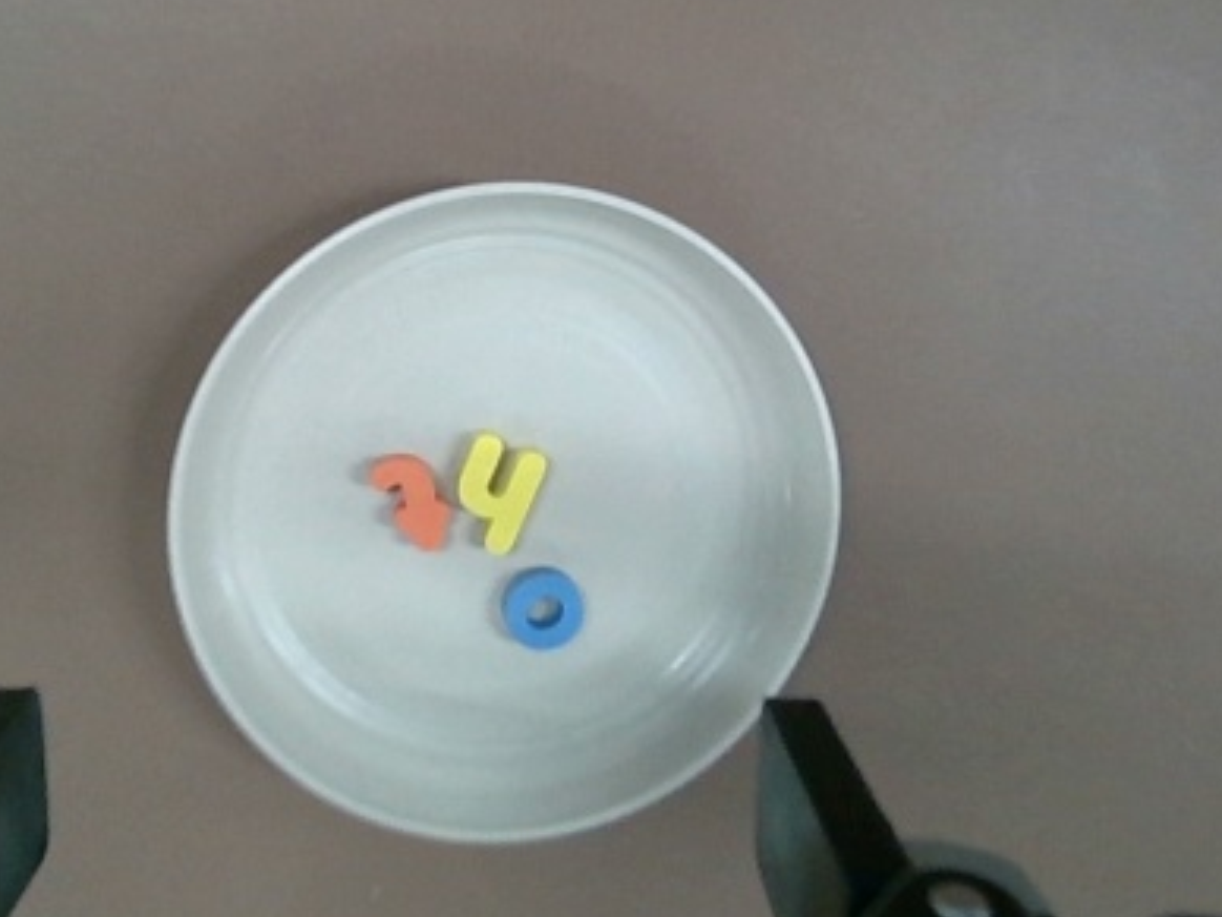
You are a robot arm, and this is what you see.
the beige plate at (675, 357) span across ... 8 inches
